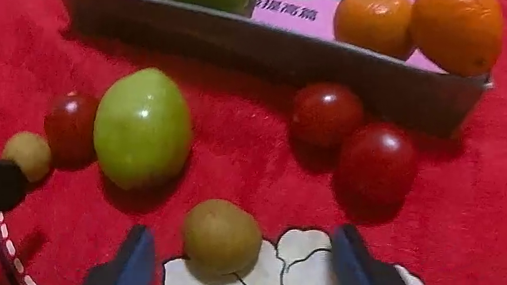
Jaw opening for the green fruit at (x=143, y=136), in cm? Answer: 3.9 cm.
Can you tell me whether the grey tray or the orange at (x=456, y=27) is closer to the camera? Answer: The orange.
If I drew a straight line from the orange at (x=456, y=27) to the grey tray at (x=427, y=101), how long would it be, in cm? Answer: 3.5 cm.
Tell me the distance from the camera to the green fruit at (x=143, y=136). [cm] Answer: 12.7 cm.
